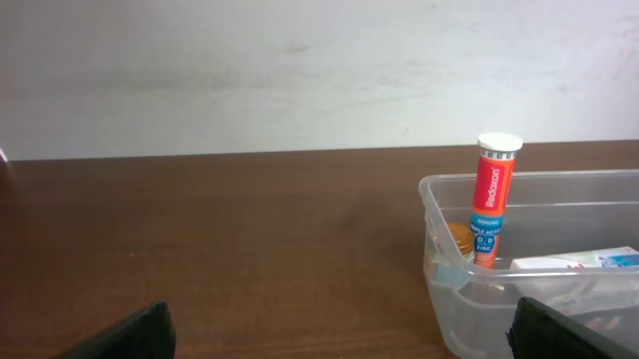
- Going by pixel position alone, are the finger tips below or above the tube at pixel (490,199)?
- The finger tips appear below the tube at pixel (490,199) in the picture.
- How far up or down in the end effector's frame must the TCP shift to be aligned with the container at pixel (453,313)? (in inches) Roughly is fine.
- It's 5 inches down in the gripper's frame.
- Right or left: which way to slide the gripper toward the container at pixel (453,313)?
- Hmm, right.
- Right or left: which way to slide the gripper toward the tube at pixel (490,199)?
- Hmm, right.
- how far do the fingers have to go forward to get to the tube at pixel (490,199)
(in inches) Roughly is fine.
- The tube at pixel (490,199): 8 inches.
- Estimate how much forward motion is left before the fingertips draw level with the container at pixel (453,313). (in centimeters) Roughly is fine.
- Approximately 12 centimeters.
